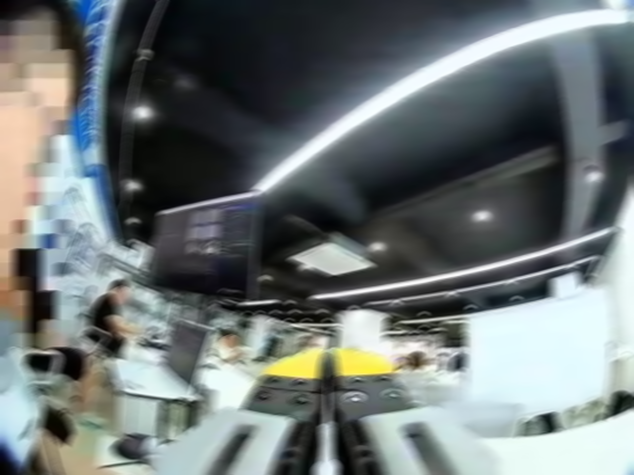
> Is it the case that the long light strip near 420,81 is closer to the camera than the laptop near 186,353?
No.
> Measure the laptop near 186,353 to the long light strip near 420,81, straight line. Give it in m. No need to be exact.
About 1.8 m.
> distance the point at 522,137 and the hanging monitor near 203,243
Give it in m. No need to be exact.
About 2.9 m.
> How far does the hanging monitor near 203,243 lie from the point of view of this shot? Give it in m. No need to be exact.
About 0.8 m.
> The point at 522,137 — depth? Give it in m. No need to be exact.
About 1.7 m.
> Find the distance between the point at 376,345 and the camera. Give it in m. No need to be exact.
About 4.9 m.
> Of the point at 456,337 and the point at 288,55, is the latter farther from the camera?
No.
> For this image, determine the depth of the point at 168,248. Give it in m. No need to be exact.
About 0.9 m.
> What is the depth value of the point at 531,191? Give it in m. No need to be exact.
About 2.1 m.
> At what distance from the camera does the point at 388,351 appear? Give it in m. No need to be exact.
About 4.9 m.
